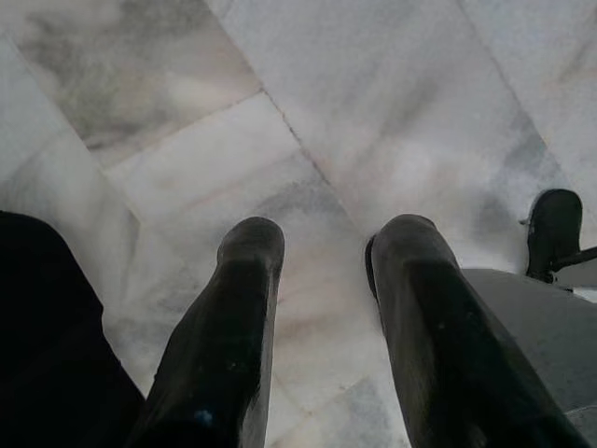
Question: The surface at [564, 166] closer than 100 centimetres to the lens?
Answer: Yes.

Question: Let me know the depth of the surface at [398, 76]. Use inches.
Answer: 22.3 inches.

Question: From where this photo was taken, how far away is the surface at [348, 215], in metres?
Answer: 0.597 metres.

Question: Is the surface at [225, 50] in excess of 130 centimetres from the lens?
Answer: No.

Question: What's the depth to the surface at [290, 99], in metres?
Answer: 0.586 metres.

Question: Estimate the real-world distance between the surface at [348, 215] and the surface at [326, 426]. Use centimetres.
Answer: 35.4 centimetres.

